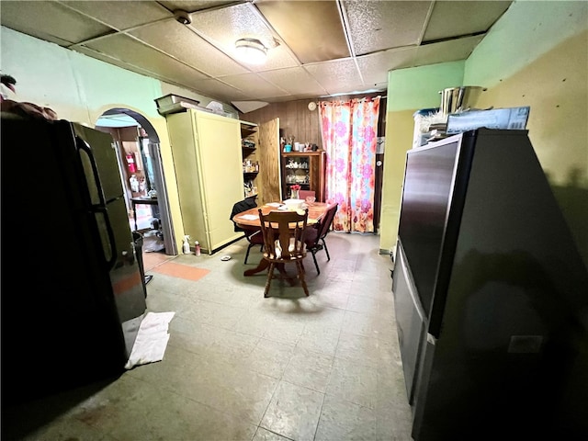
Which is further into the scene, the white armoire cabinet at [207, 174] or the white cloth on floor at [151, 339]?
The white armoire cabinet
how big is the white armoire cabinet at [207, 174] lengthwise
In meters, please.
1.718 meters
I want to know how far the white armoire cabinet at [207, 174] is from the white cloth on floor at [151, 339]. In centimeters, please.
189.7 centimeters
